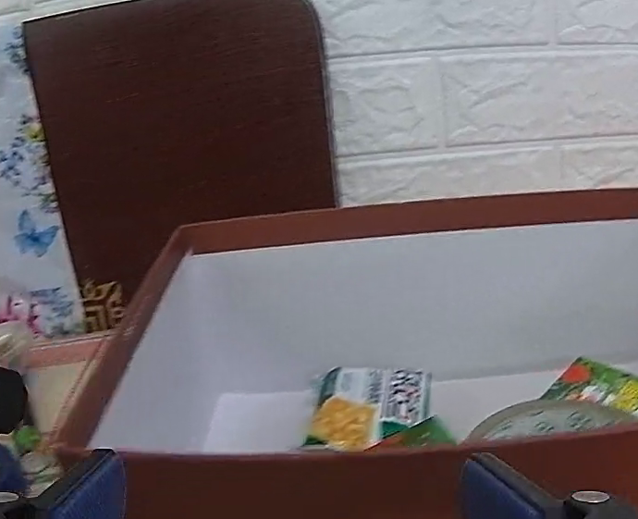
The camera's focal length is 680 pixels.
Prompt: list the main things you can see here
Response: there's an open box with a few colorful packets and a rounded item in it, a dark brown board, a floral-printed thing, a white brick-look wall and parts of the gripper.

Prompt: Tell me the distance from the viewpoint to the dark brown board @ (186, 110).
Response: 46.9 centimeters

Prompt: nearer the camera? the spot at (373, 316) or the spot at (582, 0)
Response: the spot at (373, 316)

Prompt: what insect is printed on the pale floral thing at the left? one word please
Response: butterfly

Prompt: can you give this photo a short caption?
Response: open box with colorful packets inside

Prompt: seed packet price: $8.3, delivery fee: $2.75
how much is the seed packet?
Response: the seed packet is $8.3.

